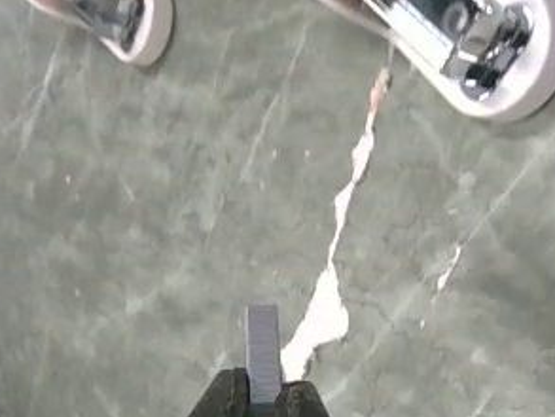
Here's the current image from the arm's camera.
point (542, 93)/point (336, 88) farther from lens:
Point (336, 88)
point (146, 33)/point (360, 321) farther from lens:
Point (146, 33)
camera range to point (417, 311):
18cm
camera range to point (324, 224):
21cm
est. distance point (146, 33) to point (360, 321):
13cm
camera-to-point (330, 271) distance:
21cm
